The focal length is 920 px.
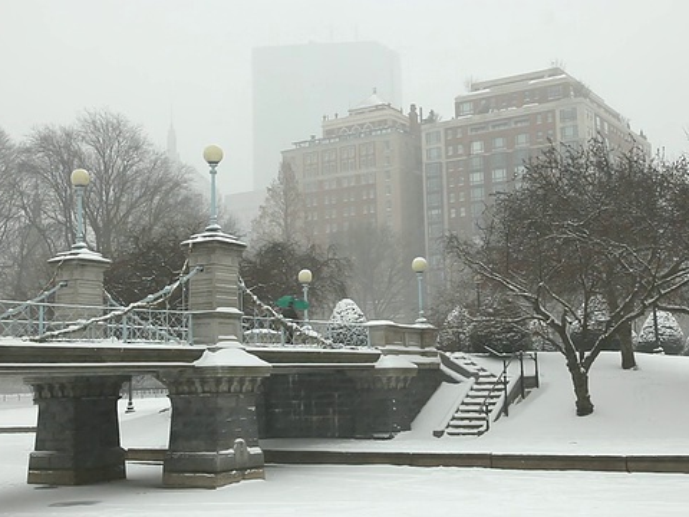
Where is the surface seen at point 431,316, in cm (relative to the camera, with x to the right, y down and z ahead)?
(500, 335, 5304)

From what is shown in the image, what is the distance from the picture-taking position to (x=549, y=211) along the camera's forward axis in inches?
1158

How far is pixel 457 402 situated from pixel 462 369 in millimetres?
2626

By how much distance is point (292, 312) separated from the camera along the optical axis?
27.5m

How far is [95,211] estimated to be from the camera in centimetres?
5332

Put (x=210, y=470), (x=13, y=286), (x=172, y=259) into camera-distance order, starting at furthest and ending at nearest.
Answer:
(x=13, y=286) > (x=172, y=259) > (x=210, y=470)

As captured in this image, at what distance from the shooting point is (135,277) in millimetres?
40512

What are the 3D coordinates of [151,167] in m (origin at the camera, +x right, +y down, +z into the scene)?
(-11.82, -5.58, 56.46)

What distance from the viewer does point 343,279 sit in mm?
61532

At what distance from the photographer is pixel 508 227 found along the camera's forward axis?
30.4 metres

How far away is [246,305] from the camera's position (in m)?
39.8

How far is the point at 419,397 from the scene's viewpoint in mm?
29817

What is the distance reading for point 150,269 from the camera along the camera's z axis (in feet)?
133

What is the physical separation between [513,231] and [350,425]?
8.25m

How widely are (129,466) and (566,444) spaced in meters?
12.6

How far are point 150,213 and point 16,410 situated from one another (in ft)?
43.8

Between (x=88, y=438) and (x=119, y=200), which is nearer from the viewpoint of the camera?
(x=88, y=438)

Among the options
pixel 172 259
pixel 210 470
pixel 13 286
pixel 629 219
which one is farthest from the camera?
pixel 13 286

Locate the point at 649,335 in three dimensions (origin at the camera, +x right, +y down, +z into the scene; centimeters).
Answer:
(1256, 316, 3788)

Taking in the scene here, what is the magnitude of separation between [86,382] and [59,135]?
37.1m

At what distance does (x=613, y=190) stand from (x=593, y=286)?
3.22m

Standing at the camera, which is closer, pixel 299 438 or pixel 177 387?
pixel 177 387
